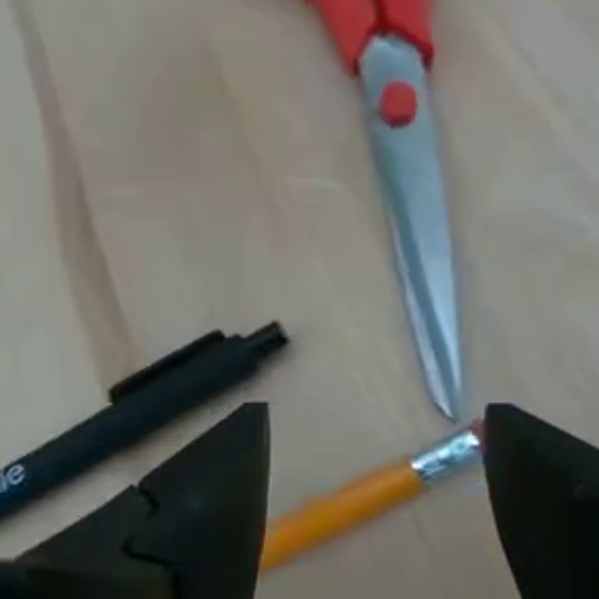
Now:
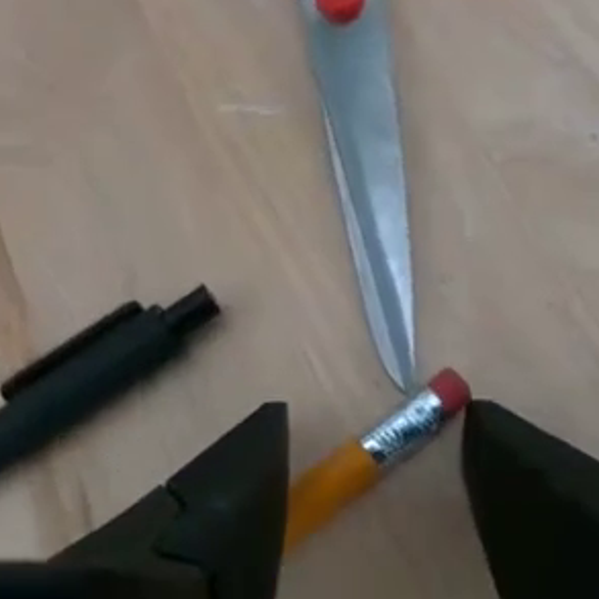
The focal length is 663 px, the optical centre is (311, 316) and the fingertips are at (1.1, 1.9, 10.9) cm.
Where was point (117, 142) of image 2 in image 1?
[209, 206]
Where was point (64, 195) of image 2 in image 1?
[163, 244]
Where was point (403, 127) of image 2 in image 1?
[446, 209]
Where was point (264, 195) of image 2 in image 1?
[329, 254]
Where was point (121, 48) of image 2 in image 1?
[215, 127]
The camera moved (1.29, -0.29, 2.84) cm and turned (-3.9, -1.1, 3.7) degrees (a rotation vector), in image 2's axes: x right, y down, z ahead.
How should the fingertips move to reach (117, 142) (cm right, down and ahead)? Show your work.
In image 1: (209, 206)
Lens distortion: small
Without the rotation = (209, 206) rotated by (3.9, 1.1, -3.7) degrees = (212, 166)
Disparity in x = 212 - 117 = 95 px
Pixels from centre = 212 - 311 = -99 px
Depth = (focal length * move right - pixels from centre * move ahead) / disparity = (663 * 1.29 - (-99) * 2.84) / 95 = (855.27 - (-281.16)) / 95 = 1136.43 / 95 = 12.0 cm
Right of the camera = (x - centre x) * depth / focal length = (117 - 311) * 12.0 / 663 = -3.5 cm
Down from the camera = (y - centre y) * depth / focal length = (142 - 316) * 12.0 / 663 = -3.1 cm
From the fingertips = (right, down, depth) - fingertips = (-3.5, -3.1, 12.0) - (1.1, 1.9, 10.9) = (-4.6, -5.0, 1.1) cm
Between the fingers? no
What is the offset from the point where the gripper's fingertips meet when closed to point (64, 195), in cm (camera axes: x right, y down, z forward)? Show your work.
In image 1: (163, 244)
Lens distortion: small
Without the rotation = (163, 244) rotated by (3.9, 1.1, -3.7) degrees = (169, 208)
Disparity in x = 169 - 64 = 105 px
Pixels from centre = 169 - 311 = -142 px
Depth = (focal length * move right - pixels from centre * move ahead) / disparity = (663 * 1.29 - (-142) * 2.84) / 105 = (855.27 - (-403.28)) / 105 = 1258.55 / 105 = 12.0 cm
Right of the camera = (x - centre x) * depth / focal length = (64 - 311) * 12.0 / 663 = -4.5 cm
Down from the camera = (y - centre y) * depth / focal length = (195 - 316) * 12.0 / 663 = -2.2 cm
From the fingertips = (right, down, depth) - fingertips = (-4.5, -2.2, 12.0) - (1.1, 1.9, 10.9) = (-5.6, -4.1, 1.1) cm
Between the fingers? no
